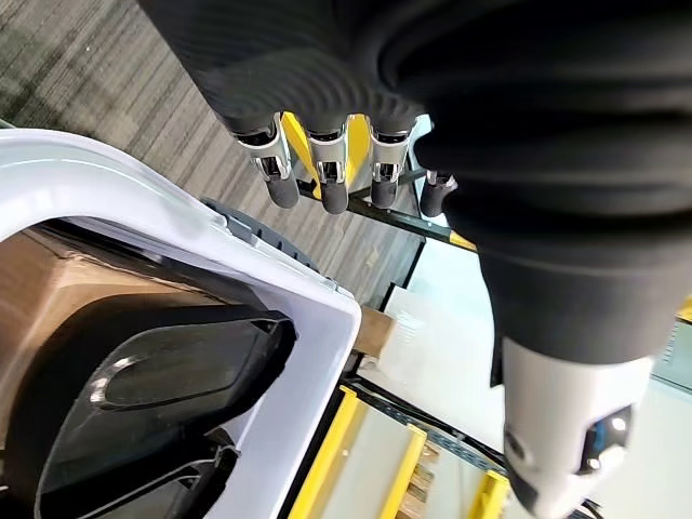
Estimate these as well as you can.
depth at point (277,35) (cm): 6.3
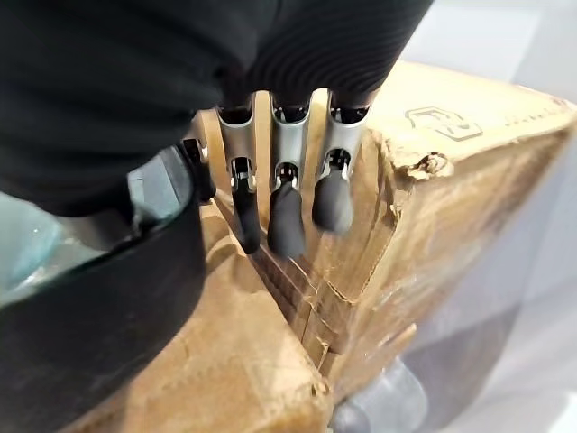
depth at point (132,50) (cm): 4.6
